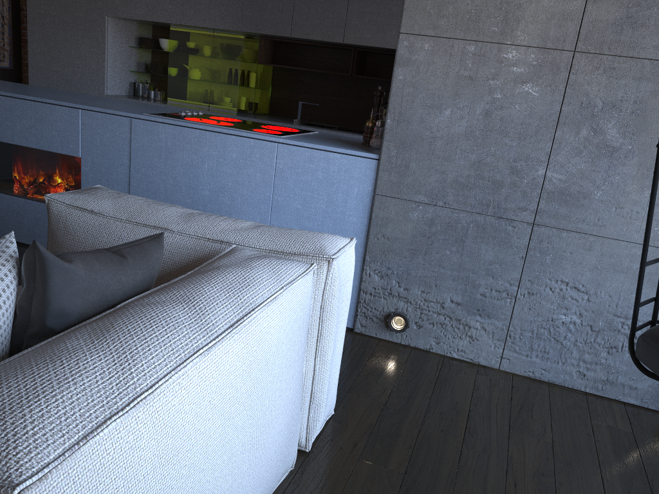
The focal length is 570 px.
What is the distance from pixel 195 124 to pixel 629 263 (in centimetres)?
199

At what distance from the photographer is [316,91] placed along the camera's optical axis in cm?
558

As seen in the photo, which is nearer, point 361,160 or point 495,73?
point 495,73

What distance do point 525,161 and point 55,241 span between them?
5.77ft

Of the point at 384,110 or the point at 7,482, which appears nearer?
the point at 7,482

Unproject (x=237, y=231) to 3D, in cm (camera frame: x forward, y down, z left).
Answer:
(175, -6, 28)

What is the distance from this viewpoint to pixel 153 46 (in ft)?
18.9

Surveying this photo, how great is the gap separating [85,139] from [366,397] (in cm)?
197

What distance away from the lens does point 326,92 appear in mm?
5550

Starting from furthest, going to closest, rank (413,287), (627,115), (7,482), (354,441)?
(413,287)
(627,115)
(354,441)
(7,482)

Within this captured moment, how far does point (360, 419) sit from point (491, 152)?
46.2 inches

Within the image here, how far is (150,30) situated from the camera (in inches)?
235

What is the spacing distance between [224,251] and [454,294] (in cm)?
126

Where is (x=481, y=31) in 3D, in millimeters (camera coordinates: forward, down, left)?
(2217, -851, -591)

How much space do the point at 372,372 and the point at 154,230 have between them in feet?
3.58

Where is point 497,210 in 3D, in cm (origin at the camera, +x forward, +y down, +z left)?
(236, -17, -69)

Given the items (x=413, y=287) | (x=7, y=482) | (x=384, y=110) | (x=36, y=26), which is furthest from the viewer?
(x=36, y=26)

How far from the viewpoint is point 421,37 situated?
90.3 inches

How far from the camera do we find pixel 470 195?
2376 mm

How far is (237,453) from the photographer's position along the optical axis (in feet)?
3.75

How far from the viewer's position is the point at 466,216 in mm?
2402

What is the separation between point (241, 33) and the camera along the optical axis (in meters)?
5.31
